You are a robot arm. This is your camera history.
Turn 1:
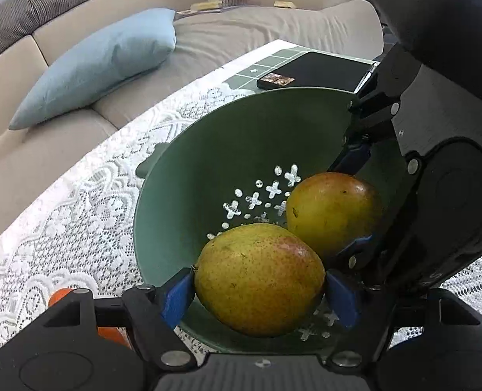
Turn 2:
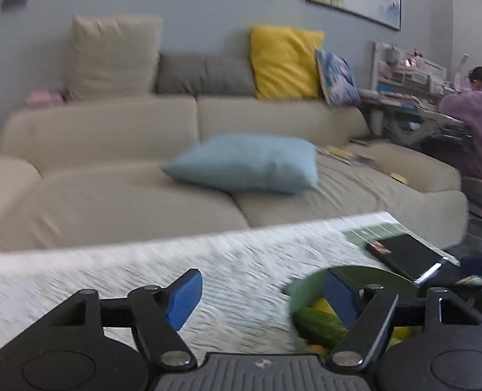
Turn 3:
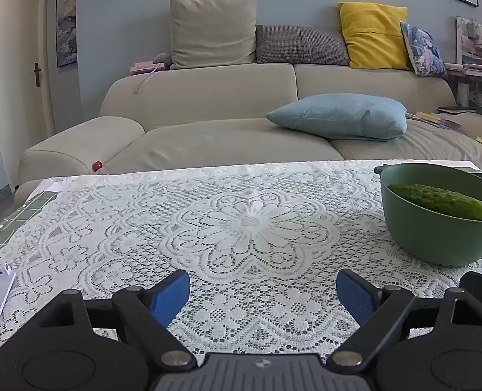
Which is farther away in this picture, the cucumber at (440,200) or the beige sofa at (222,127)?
the beige sofa

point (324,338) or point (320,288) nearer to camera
point (324,338)

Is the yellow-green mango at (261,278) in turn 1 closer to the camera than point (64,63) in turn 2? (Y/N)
Y

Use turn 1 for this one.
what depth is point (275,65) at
19.0 inches

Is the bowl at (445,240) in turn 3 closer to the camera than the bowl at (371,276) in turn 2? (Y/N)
Y

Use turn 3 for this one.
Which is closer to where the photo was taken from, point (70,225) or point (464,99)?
point (70,225)

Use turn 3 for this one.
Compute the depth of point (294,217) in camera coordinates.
17.0 inches

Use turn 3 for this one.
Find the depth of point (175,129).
44.3 inches

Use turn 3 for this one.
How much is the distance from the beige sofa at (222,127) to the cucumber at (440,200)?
32.8 inches

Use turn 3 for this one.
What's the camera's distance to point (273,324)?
9.7 inches

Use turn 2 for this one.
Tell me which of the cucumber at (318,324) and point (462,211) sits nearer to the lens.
the cucumber at (318,324)

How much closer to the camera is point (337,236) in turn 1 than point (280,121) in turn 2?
48.1 inches

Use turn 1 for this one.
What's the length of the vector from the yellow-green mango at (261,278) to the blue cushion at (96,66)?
24.1 inches

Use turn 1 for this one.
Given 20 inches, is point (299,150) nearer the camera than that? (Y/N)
Y

